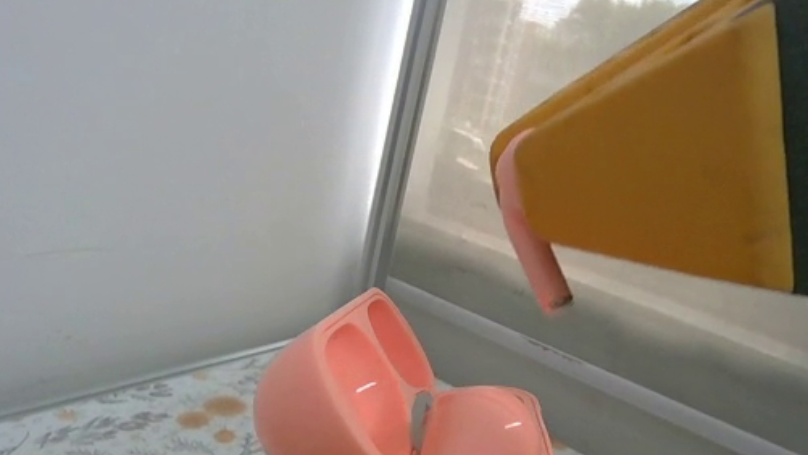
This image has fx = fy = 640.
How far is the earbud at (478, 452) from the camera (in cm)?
7.9
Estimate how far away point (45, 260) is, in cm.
57.3
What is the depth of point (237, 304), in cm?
78.1
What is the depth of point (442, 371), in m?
0.950
